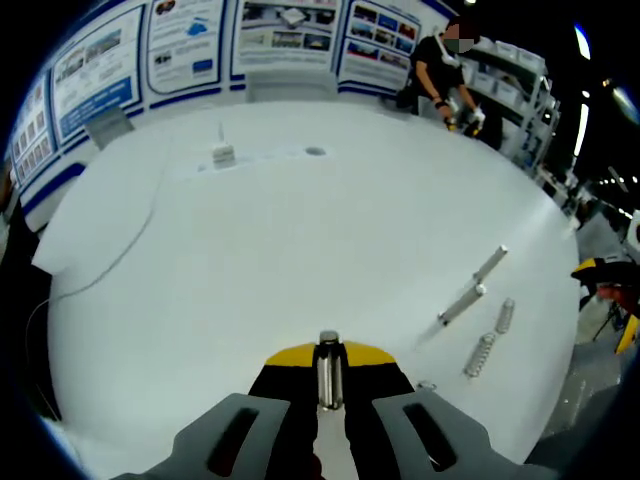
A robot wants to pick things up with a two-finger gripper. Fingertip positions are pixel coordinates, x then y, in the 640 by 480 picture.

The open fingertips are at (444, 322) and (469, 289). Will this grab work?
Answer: Yes

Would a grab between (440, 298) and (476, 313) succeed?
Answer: Yes

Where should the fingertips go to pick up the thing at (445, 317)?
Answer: [[442, 287], [475, 325]]

